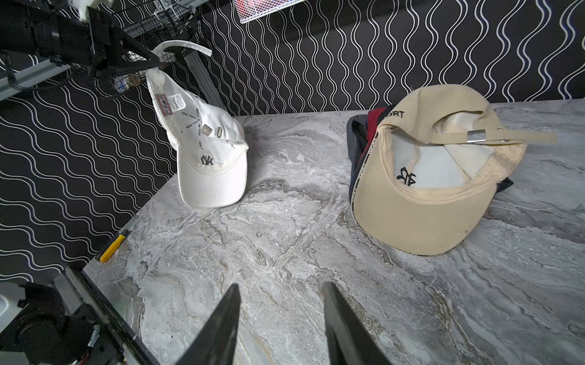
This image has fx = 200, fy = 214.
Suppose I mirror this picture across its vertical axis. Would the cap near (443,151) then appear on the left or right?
left
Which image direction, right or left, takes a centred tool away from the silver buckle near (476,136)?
left
